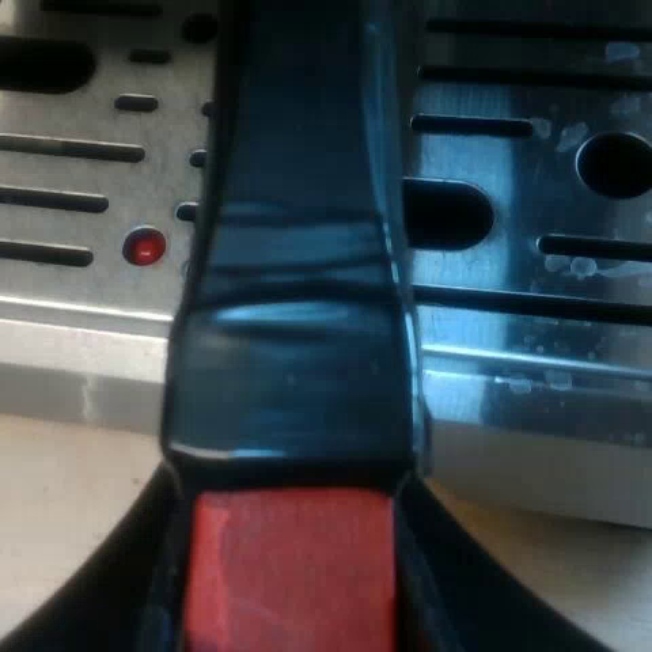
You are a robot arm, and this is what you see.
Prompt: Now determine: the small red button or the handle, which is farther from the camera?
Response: the small red button

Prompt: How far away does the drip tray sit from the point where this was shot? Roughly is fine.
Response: 19 centimeters

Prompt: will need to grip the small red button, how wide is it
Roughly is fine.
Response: 1 centimeter

